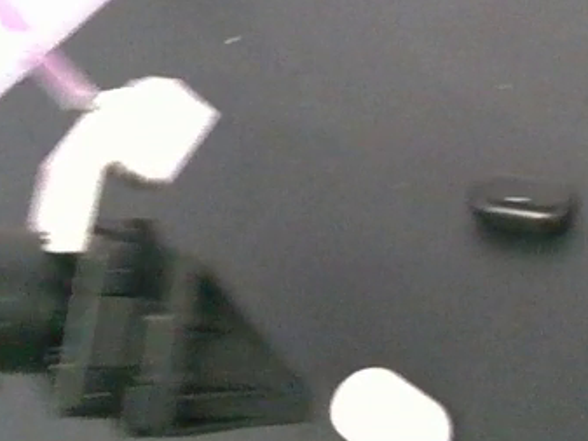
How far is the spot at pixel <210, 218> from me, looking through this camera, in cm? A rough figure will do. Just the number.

56

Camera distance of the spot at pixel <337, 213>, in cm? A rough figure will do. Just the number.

52

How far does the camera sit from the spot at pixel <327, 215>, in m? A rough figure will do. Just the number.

0.52

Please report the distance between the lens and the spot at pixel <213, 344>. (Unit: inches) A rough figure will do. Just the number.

13

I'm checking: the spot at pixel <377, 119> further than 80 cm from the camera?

no

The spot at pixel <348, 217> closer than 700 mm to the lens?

yes

